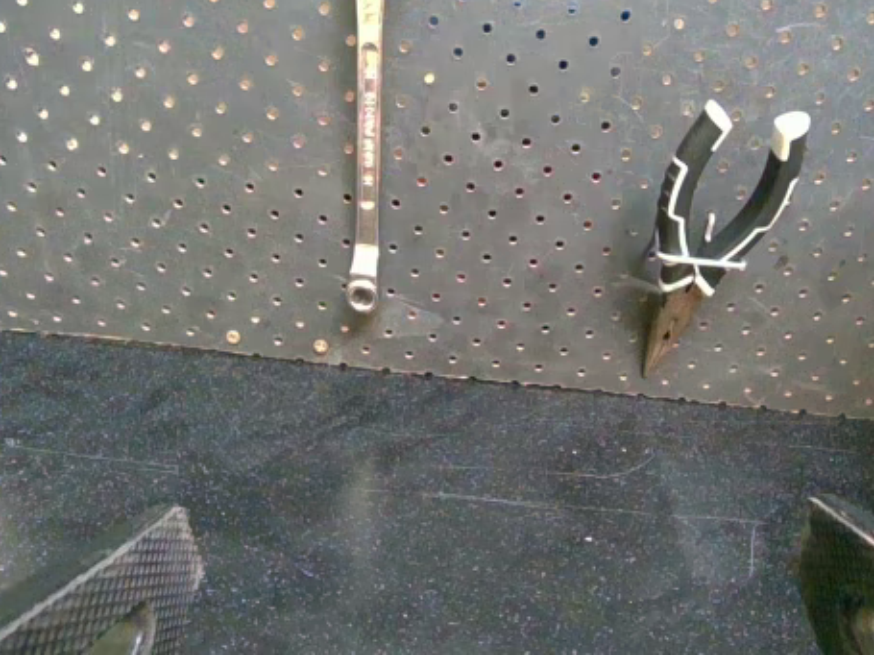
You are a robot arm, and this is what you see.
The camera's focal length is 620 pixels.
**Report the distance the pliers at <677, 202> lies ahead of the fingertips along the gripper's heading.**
Approx. 229 mm

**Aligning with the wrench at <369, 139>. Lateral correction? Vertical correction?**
Left by 71 mm and up by 12 mm

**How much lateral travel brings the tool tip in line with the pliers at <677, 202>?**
Right by 81 mm

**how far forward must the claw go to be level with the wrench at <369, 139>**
Approx. 242 mm

